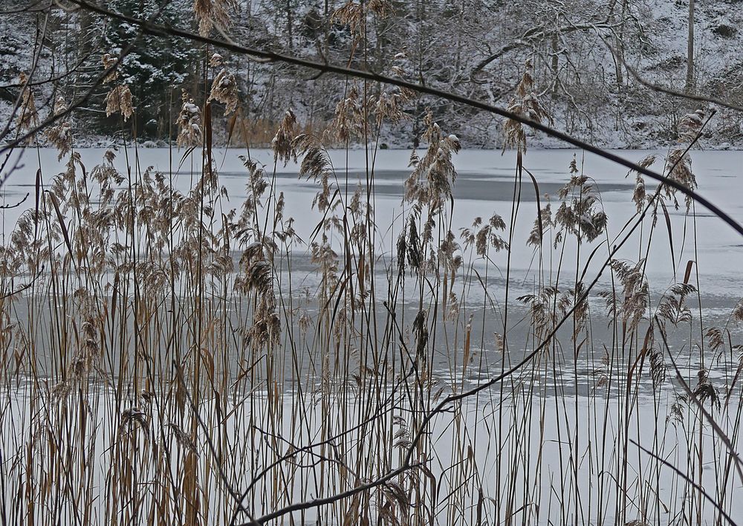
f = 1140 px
[request] What distance separates pixel <118, 105> from the camera? Tell me briefly.
[reply] Along the camera's viewing axis, pixel <118, 105> is 3.34 m out.
[request] what is distance of the dried grass clump at pixel <432, 169> to the camera
Use a full sentence.
[reply] The depth at the dried grass clump at pixel <432, 169> is 3.08 m.
[request] Distance, pixel <118, 105> to the dried grass clump at pixel <432, 169>? Use a full sentence.
[reply] Between pixel <118, 105> and the dried grass clump at pixel <432, 169>, the distance is 0.97 m.
